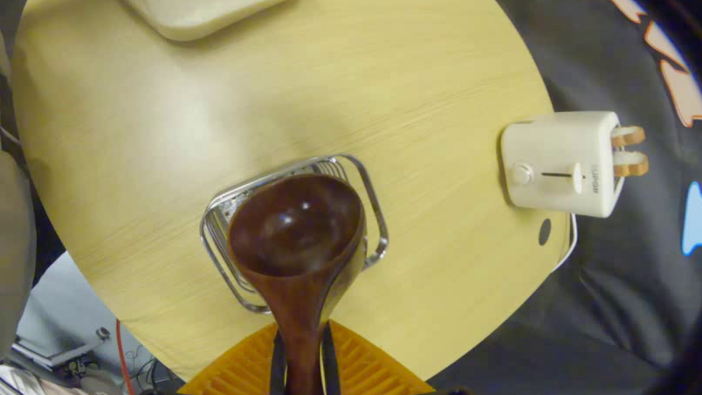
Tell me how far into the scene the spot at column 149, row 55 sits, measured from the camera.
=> around 16.7 centimeters
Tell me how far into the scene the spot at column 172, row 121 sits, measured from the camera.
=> around 18.8 centimeters
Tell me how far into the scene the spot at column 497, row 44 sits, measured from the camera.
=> around 35.0 centimeters
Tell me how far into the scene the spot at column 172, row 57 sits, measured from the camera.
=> around 17.7 centimeters
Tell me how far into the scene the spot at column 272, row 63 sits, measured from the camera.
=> around 21.8 centimeters
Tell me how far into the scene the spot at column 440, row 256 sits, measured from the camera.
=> around 32.7 centimeters
